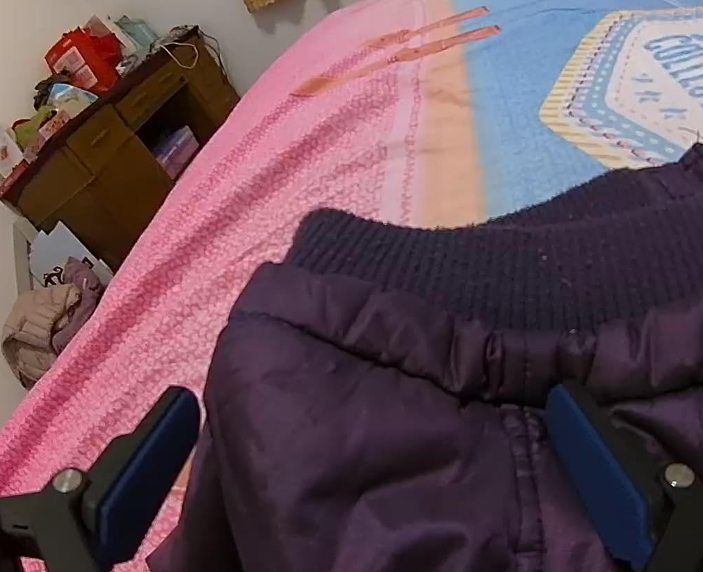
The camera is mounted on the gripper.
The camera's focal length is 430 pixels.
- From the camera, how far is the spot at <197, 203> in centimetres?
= 39.7
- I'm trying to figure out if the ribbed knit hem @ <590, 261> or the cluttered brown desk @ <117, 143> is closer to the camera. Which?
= ribbed knit hem
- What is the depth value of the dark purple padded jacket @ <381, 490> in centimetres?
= 9.0
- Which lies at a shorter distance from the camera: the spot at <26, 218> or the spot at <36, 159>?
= spot at <36, 159>
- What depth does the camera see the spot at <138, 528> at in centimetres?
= 7.0
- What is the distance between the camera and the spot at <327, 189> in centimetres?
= 29.6
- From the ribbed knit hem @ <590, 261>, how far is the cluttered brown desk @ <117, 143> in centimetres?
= 162.1
